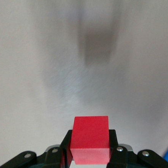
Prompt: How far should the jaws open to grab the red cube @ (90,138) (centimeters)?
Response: Looks like 3.6 cm.

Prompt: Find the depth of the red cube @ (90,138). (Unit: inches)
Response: The camera is 5.5 in from the red cube @ (90,138).

